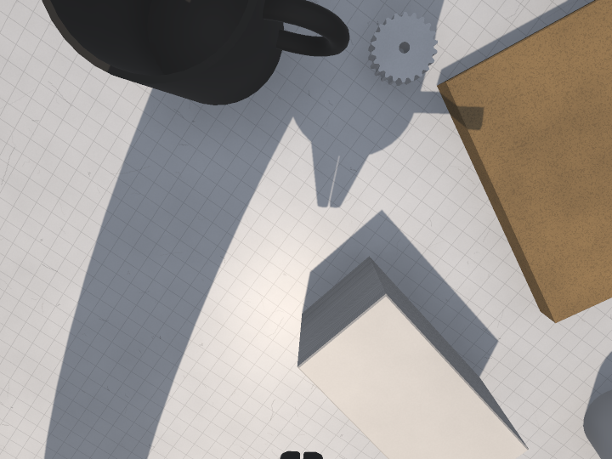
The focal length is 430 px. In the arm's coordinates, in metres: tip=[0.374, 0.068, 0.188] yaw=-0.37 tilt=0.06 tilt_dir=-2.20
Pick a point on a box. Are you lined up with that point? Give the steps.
Box: pixel (399, 375)
Spot straight below the gripper: (309, 298)
Offset right in the picture ≈ 0.048 m
Offset up in the picture ≈ -0.013 m
Picture right, in the arm's axes = (cos(yaw), sin(yaw)) = (cos(-0.37), sin(-0.37)) = (0.932, -0.362)
Picture up, in the arm's axes = (-sin(yaw), cos(yaw)) = (0.362, 0.932)
Move = offset right × picture right + offset up × picture up = 0.048 × (0.932, -0.362) + (-0.013) × (0.362, 0.932) = (0.040, -0.029) m
Goal = tip + move = (0.374, 0.068) + (0.040, -0.029) = (0.414, 0.039) m
Distance to move = √(0.040² + (-0.029)²) = 0.049 m
Lined up (within 0.02 m)? 0.049 ≥ 0.02, so no
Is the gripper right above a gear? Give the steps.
Gear: pixel (409, 42)
Spot straight below the gripper: (309, 298)
Offset right in the picture ≈ 0.052 m
Offset up in the picture ≈ 0.160 m
Picture right, in the arm's axes = (cos(yaw), sin(yaw)) = (cos(-0.37), sin(-0.37)) = (0.932, -0.362)
Picture up, in the arm's axes = (-sin(yaw), cos(yaw)) = (0.362, 0.932)
Move = offset right × picture right + offset up × picture up = 0.052 × (0.932, -0.362) + 0.160 × (0.362, 0.932) = (0.106, 0.130) m
Goal = tip + move = (0.374, 0.068) + (0.106, 0.130) = (0.480, 0.198) m
Distance to move = √(0.106² + 0.130²) = 0.168 m
Lined up (within 0.02 m)? 0.168 ≥ 0.02, so no
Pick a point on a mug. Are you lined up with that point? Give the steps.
Mug: pixel (194, 39)
Spot straight below the gripper: (309, 298)
Offset right in the picture ≈ -0.072 m
Offset up in the picture ≈ 0.161 m
Picture right, in the arm's axes = (cos(yaw), sin(yaw)) = (cos(-0.37), sin(-0.37)) = (0.932, -0.362)
Picture up, in the arm's axes = (-sin(yaw), cos(yaw)) = (0.362, 0.932)
Move = offset right × picture right + offset up × picture up = -0.072 × (0.932, -0.362) + 0.161 × (0.362, 0.932) = (-0.009, 0.176) m
Goal = tip + move = (0.374, 0.068) + (-0.009, 0.176) = (0.365, 0.244) m
Distance to move = √((-0.009)² + 0.176²) = 0.176 m
Lined up (within 0.02 m)? 0.176 ≥ 0.02, so no
